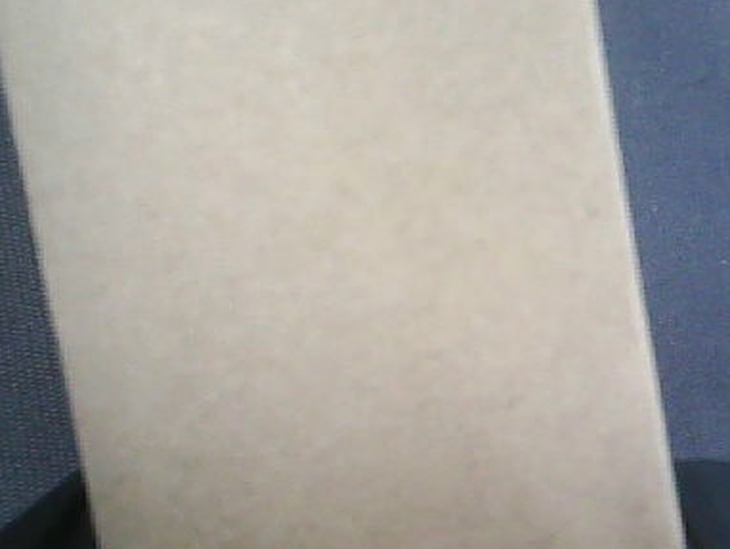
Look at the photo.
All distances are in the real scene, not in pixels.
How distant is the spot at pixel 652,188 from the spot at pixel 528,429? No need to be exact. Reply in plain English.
Straight-line distance, the spot at pixel 528,429 to the spot at pixel 652,188: 14 inches.
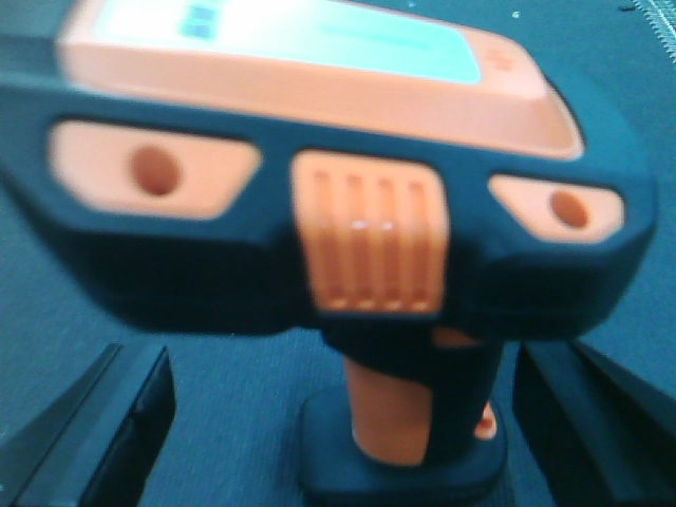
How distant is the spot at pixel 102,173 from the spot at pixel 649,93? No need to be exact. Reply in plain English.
Straight-line distance, the spot at pixel 649,93 to the spot at pixel 102,173: 15 inches.
